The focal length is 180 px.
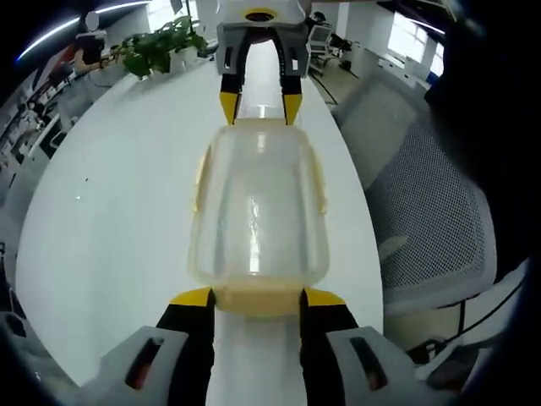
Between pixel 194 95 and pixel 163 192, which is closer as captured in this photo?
pixel 163 192

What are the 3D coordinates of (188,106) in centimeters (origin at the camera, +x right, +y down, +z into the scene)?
(-20.0, -25.8, 38.6)

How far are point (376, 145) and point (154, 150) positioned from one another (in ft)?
1.458

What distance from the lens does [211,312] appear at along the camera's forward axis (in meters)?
0.081

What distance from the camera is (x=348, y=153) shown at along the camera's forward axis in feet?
0.996

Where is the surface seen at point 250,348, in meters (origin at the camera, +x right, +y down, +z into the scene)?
(-0.016, 0.165, 0.157)

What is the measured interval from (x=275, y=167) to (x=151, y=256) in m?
0.209

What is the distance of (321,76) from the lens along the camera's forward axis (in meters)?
2.327

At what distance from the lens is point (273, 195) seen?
0.679ft

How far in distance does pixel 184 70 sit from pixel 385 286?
942 millimetres

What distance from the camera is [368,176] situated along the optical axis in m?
0.294

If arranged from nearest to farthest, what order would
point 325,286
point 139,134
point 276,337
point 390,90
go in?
1. point 276,337
2. point 325,286
3. point 390,90
4. point 139,134

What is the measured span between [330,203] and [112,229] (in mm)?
360

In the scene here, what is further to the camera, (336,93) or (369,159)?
(336,93)

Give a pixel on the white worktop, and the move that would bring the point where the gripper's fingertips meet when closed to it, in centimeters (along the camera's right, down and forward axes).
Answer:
(110, 211), offset (-28.0, -3.9, 11.3)

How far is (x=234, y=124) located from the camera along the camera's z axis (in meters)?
0.213

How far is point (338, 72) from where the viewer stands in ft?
8.486

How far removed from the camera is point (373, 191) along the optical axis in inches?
10.94
